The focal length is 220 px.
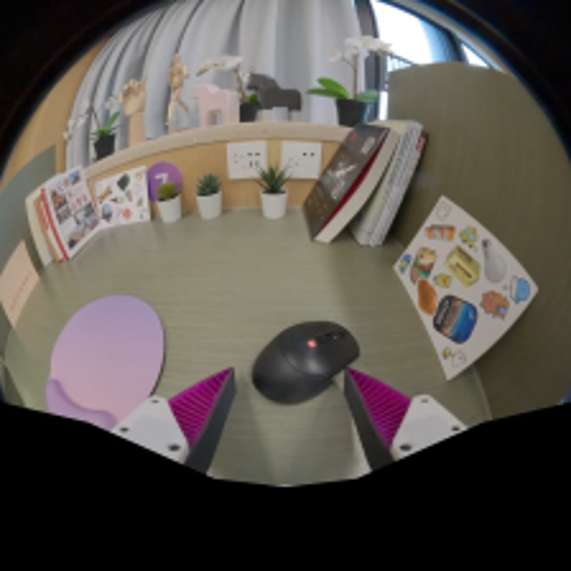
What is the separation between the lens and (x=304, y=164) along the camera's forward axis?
449 millimetres

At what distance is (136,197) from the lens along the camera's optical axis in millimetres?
457

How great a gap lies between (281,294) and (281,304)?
0.70 inches

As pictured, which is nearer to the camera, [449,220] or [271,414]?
[271,414]

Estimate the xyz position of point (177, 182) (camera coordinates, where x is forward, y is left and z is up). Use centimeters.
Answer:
(45.9, 26.7, 25.2)

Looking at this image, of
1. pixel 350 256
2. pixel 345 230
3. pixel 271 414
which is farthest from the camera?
pixel 345 230

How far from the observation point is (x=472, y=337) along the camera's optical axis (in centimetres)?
17.0

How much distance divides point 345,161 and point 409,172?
12.6cm

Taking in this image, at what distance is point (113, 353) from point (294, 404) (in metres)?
0.219

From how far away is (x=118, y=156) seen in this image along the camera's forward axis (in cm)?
38.3

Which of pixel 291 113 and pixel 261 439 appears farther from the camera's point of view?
pixel 291 113

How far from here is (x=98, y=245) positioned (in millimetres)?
408

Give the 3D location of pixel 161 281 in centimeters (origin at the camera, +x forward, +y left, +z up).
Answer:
(30.6, 19.1, 0.5)

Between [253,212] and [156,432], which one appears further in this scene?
[253,212]

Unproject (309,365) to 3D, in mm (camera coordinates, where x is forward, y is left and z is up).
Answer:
(178, -20, -68)

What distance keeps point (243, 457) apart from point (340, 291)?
0.233 metres

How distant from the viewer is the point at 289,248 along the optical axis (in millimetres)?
378

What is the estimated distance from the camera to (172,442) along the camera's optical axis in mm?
62

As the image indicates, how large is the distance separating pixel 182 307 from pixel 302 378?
18.3cm

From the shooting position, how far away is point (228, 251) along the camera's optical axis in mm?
369

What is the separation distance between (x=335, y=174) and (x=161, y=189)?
388mm

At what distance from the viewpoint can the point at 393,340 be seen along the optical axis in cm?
23.4

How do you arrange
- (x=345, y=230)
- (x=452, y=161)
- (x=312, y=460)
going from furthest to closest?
1. (x=345, y=230)
2. (x=452, y=161)
3. (x=312, y=460)
